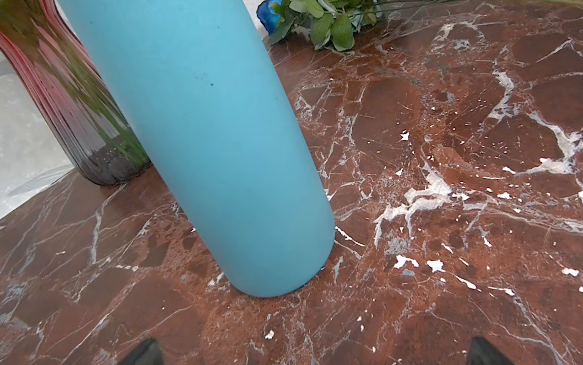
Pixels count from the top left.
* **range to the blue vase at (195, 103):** 161 millimeters
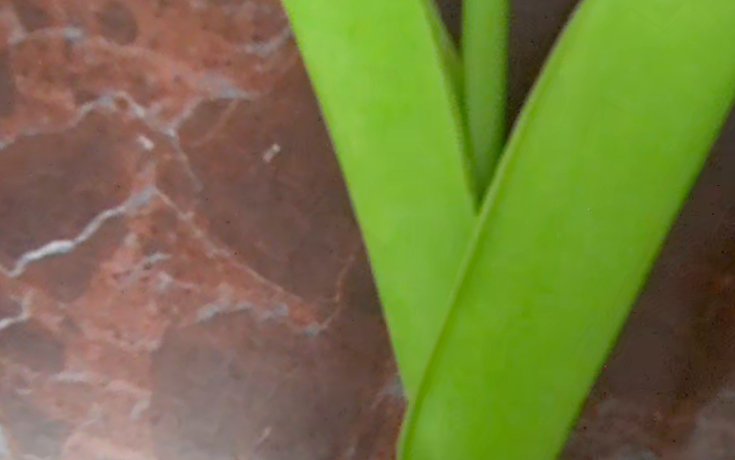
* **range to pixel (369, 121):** 72 millimeters
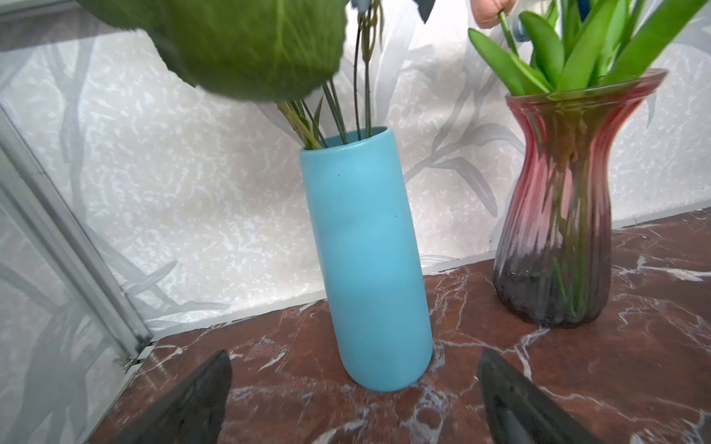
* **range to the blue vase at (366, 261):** 190 millimeters
